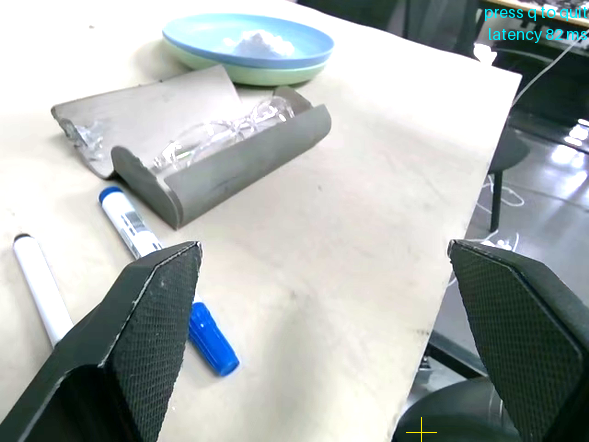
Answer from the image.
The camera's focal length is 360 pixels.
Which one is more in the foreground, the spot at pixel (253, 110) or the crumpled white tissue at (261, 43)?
The spot at pixel (253, 110), by the look of it.

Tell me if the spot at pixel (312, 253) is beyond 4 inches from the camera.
yep

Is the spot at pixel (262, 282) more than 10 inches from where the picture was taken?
nope

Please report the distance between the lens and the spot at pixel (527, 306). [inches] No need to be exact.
It's roughly 3 inches from the lens.

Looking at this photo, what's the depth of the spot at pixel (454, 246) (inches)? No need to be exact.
The spot at pixel (454, 246) sits about 4 inches away.

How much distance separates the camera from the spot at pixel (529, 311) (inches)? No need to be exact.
Maybe 3 inches.

